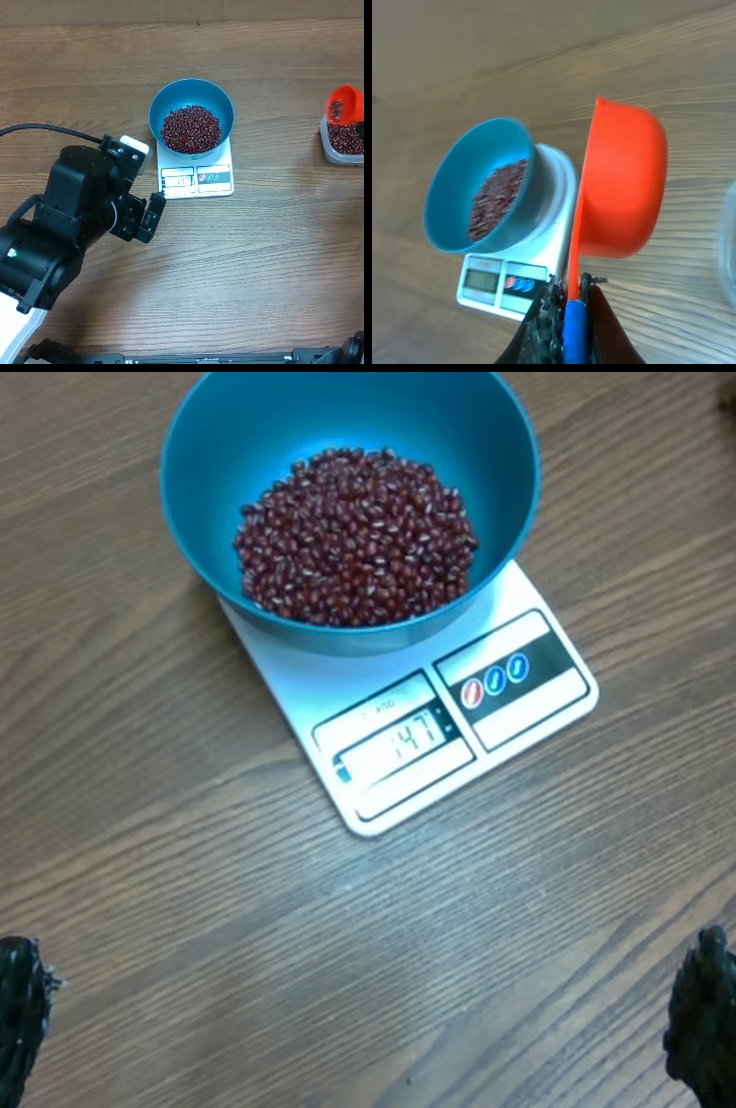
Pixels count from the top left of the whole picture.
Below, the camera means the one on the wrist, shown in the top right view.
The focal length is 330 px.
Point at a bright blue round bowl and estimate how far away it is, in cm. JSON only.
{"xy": [463, 172], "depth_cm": 44.3}
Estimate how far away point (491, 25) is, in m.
0.568
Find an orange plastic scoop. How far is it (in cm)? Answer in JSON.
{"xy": [619, 176], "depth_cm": 11.6}
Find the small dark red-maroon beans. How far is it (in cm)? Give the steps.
Pixel: (497, 192)
Edges: (469, 237), (519, 159)
Span in pixels = √((519 − 469)² + (237 − 159)²) = 93 px
Actual span ≈ 11.6 cm
Distance = focal length × actual span / span in pixels = 330 × 11.6 / 93 = 41.2 cm
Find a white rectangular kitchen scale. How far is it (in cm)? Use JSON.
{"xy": [487, 283], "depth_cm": 41.2}
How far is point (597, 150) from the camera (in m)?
0.116
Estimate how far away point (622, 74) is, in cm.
47.4
